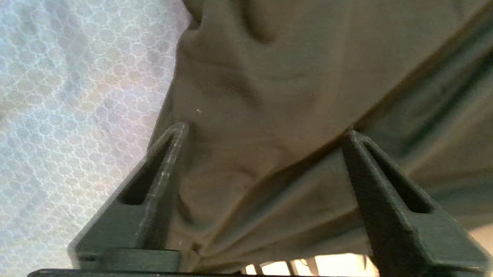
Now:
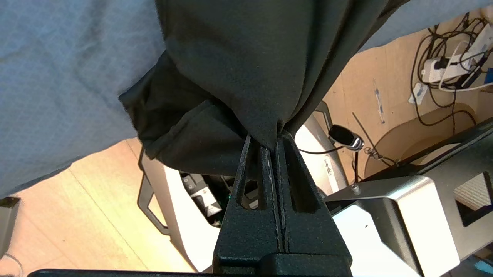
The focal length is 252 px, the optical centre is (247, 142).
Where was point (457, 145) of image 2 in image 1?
out of view
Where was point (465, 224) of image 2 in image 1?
out of view
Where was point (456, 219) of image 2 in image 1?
out of view
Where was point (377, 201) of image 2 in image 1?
out of view
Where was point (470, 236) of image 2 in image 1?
out of view
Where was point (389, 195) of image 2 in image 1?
out of view
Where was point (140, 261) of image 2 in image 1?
out of view
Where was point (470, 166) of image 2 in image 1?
out of view
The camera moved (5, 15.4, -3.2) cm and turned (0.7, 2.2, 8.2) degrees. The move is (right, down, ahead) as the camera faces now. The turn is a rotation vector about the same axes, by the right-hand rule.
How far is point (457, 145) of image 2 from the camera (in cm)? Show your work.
Match in image 1: out of view, so can't triangulate
Depth by eye ≈ 30.5 cm
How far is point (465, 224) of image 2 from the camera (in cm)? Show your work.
Match in image 1: out of view, so can't triangulate
Depth by eye ≈ 31.9 cm
